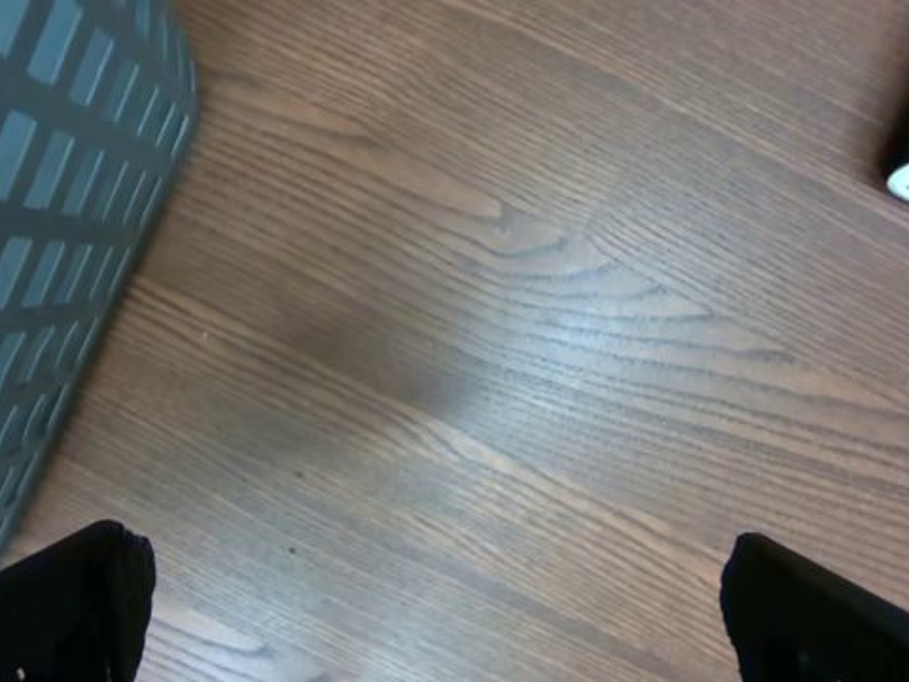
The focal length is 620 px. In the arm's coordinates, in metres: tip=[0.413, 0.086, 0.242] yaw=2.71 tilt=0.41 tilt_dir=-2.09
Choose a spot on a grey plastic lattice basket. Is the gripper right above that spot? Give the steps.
Grey plastic lattice basket: at (8, 105)
Going straight down, the gripper lands at: (412, 380)
Offset right in the picture ≈ -0.112 m
Offset up in the picture ≈ 0.094 m
Picture right, in the arm's axes = (cos(yaw), sin(yaw)) = (cos(2.71), sin(2.71)) = (-0.908, 0.418)
Picture up, in the arm's axes = (-sin(yaw), cos(yaw)) = (-0.418, -0.908)
Move = offset right × picture right + offset up × picture up = -0.112 × (-0.908, 0.418) + 0.094 × (-0.418, -0.908) = (0.062, -0.132) m
New position = tip + move = (0.413, 0.086) + (0.062, -0.132) = (0.475, -0.046) m
Length of the move = √(0.062² + (-0.132)²) = 0.146 m
Lined up (within 0.02 m)? 0.146 ≥ 0.02, so no
